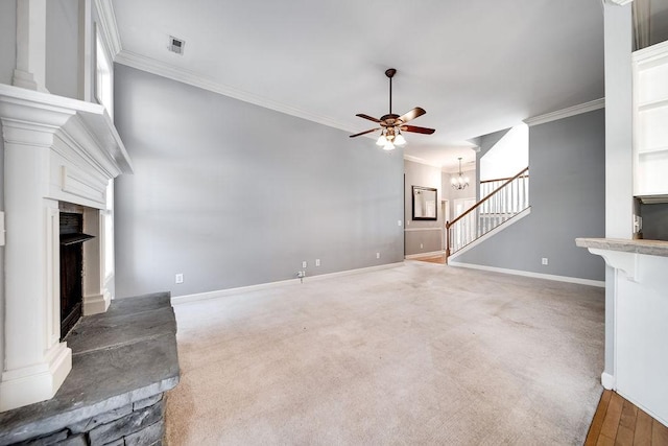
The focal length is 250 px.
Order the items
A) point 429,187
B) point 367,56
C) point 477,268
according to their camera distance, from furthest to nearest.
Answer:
1. point 429,187
2. point 477,268
3. point 367,56

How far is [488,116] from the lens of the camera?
462 cm

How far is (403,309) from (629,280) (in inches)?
75.9

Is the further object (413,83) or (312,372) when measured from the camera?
(413,83)

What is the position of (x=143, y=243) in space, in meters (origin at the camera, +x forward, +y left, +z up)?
(3.02, 2.29, -0.25)

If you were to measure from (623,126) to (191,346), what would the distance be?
349 cm

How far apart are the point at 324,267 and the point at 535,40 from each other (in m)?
4.09

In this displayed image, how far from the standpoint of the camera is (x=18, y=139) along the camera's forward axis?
893 mm

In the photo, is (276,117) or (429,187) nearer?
(276,117)

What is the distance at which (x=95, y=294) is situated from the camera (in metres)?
1.80

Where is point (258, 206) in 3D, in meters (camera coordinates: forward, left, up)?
(3.85, 1.16, 0.26)

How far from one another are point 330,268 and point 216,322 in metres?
2.34

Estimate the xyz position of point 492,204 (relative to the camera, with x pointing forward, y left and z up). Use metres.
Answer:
(5.52, -3.48, 0.41)

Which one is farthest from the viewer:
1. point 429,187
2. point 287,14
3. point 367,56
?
point 429,187

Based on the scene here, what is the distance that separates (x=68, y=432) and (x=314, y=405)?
107cm

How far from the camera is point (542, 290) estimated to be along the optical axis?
3803 mm

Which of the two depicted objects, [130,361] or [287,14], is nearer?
[130,361]

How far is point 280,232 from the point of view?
406 cm

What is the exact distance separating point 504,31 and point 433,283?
342 centimetres

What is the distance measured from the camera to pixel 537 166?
4.73 m

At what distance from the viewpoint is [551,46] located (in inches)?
109

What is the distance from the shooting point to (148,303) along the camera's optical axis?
1.99 metres

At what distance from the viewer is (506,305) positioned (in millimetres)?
3148
